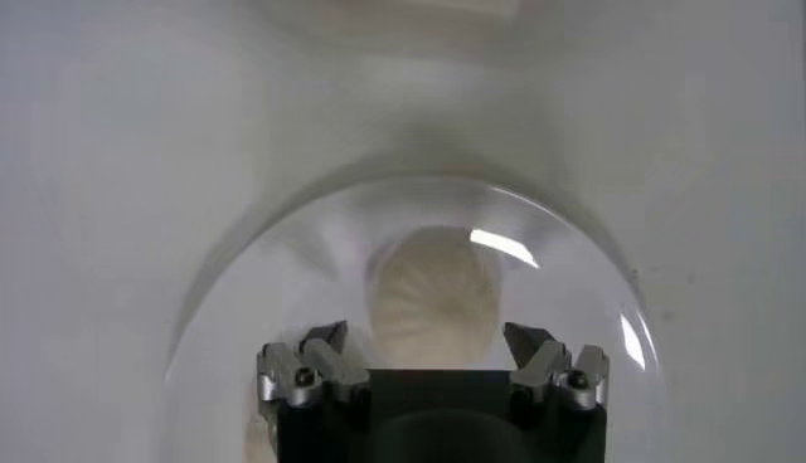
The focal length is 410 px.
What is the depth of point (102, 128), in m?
0.246
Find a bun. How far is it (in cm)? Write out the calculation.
Pixel: (435, 301)
Edges: (369, 297), (499, 297)
Apparent size = 499 - 369 = 130 px
Physical size ≈ 8.5 cm
Depth = focal length × physical size / apparent size = 410 × 8.5 / 130 = 26.8 cm
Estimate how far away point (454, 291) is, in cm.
26.5
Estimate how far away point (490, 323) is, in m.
0.270
